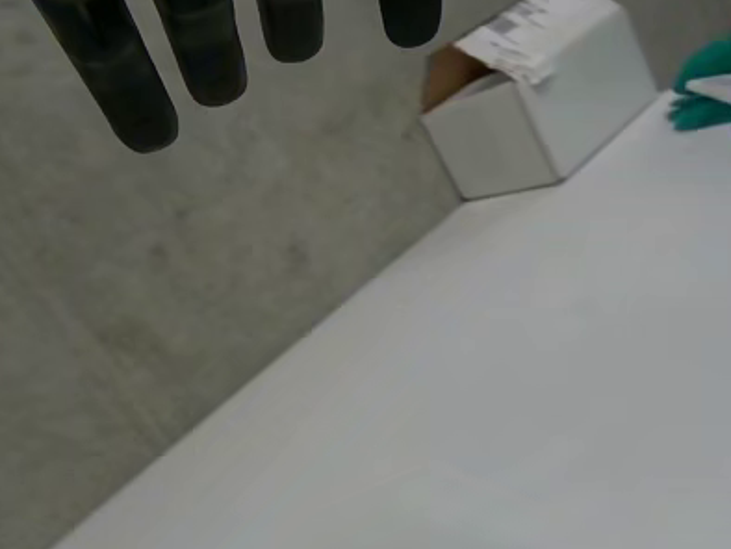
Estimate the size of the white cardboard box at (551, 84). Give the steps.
Physical size ≈ 25.0 cm
Endpoints: (440, 153), (633, 34)
Apparent size = √((633 - 440)² + (153 - 34)²) = 227 px
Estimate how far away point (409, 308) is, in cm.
65.1
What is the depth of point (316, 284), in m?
0.76
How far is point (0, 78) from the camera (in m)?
0.58
